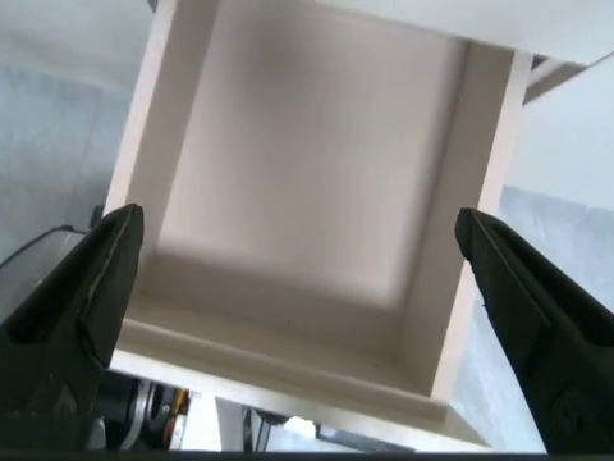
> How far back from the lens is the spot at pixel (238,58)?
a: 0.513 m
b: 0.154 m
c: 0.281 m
a
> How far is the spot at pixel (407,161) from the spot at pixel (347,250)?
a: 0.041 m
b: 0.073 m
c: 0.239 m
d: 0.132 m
d
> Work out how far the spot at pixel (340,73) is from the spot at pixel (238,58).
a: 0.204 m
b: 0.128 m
b
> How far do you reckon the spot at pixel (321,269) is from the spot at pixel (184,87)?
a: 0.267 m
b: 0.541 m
a
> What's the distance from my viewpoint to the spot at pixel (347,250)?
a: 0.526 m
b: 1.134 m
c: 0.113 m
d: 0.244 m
a
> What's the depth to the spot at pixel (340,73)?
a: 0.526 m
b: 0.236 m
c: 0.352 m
a
